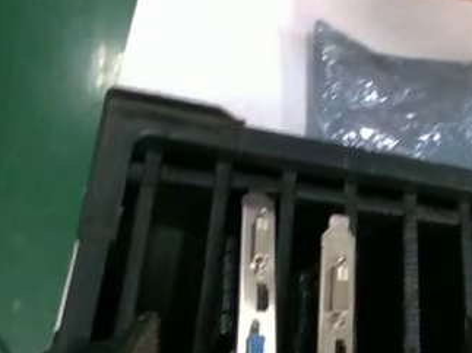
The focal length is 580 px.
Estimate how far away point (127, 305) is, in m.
0.282
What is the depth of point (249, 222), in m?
0.316
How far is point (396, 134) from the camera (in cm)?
50.4
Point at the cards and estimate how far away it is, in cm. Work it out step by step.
Position in the image: (333, 327)
Edge pixels: (318, 331), (354, 333)
Span in the image = √((354 - 318)² + (333 - 331)²) = 36 px
True span ≈ 1.8 cm
Depth = focal length · true span / span in the image = 580 · 1.8 / 36 = 29.0 cm
